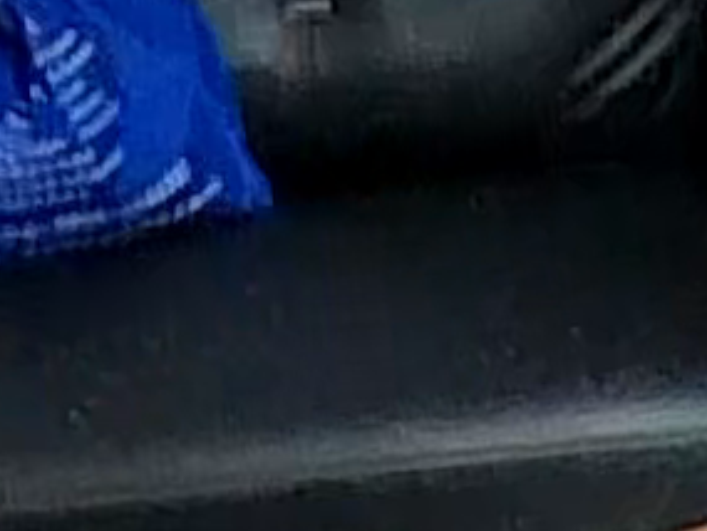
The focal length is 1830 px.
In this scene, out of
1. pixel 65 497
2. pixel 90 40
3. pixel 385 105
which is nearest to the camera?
pixel 65 497

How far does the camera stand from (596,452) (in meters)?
1.363

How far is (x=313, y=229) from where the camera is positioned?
1701mm

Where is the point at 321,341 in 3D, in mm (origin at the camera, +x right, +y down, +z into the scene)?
(-31, 73, 1755)

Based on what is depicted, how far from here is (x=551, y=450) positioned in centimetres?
134.8

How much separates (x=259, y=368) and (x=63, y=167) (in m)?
0.298

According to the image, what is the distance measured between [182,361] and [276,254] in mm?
133

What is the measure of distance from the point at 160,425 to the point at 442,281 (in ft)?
0.993

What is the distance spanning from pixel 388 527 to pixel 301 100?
546 millimetres

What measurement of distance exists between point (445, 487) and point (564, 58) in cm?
62.6

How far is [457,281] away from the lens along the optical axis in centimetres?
175.4

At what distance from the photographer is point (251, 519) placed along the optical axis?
4.540ft

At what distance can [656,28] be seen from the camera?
179.5 centimetres

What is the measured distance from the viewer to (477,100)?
1876 mm

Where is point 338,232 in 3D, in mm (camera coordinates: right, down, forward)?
(-14, -32, 1719)

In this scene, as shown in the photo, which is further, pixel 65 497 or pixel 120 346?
pixel 120 346

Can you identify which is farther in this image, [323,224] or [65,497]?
[323,224]

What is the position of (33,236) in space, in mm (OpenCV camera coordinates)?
(-278, -25, 1590)

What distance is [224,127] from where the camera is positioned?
161.1 centimetres

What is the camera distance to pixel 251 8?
1770mm

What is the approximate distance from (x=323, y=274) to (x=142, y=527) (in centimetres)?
41.8

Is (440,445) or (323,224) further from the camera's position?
(323,224)

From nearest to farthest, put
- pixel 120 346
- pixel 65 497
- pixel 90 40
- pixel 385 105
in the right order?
pixel 65 497 < pixel 90 40 < pixel 120 346 < pixel 385 105
